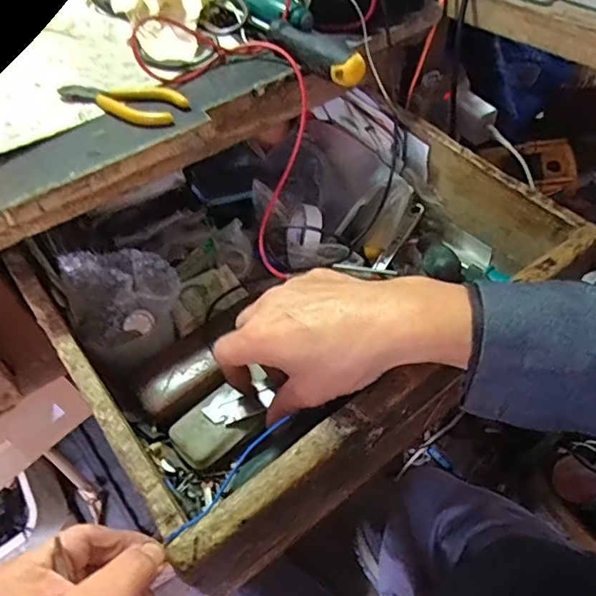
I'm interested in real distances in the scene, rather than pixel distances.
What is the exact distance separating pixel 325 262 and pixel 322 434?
21.1 cm

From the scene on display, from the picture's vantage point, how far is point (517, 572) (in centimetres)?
46.6

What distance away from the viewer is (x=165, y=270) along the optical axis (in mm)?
447

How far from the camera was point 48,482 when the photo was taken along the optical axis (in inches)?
29.27

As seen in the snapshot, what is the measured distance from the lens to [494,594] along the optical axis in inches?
18.04

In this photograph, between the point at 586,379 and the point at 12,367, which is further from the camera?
the point at 12,367

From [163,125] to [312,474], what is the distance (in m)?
0.27

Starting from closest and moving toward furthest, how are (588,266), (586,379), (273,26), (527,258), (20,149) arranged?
(586,379)
(20,149)
(273,26)
(527,258)
(588,266)

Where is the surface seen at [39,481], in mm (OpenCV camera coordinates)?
(-358, 254, 736)

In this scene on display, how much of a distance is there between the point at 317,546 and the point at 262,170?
67.1cm

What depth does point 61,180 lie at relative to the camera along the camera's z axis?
36.2cm

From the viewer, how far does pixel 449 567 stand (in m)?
0.50

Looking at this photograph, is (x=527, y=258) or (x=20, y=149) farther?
(x=527, y=258)

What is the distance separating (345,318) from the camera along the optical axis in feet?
1.04

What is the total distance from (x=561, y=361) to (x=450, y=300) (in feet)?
0.22

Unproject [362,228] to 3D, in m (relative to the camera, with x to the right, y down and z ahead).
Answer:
(0.064, -0.068, 0.521)

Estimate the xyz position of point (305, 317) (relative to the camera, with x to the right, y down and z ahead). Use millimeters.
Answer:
(5, 12, 330)

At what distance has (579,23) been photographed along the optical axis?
1.508 feet

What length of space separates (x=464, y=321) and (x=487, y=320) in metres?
0.01

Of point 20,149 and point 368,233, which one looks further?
point 368,233

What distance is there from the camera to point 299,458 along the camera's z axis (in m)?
0.32

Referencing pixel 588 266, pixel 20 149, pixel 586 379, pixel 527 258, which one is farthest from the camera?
pixel 588 266

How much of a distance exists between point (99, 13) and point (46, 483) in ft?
1.97
